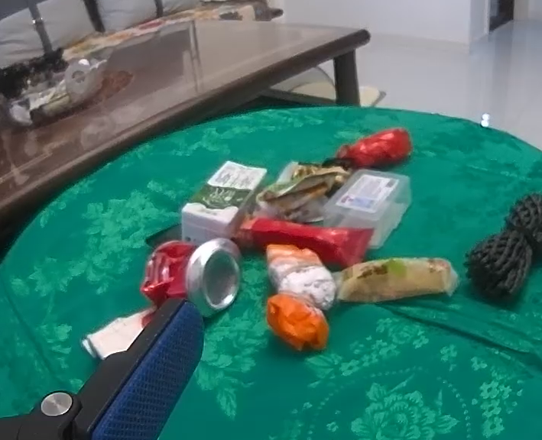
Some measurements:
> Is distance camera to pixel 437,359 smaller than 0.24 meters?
No.
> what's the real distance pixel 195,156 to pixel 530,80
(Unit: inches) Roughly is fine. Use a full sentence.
Taking depth into account, pixel 195,156 and pixel 530,80 are 81 inches apart.
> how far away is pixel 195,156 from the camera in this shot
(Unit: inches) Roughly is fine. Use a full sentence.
From where the picture was taken, pixel 195,156 is about 26 inches away.
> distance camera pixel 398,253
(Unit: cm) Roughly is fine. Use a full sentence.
Measured from the camera, pixel 398,253 is 41 centimeters away.
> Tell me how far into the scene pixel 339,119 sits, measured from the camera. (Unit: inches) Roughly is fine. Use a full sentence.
Pixel 339,119 is at a depth of 28 inches.
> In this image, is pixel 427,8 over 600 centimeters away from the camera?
No.
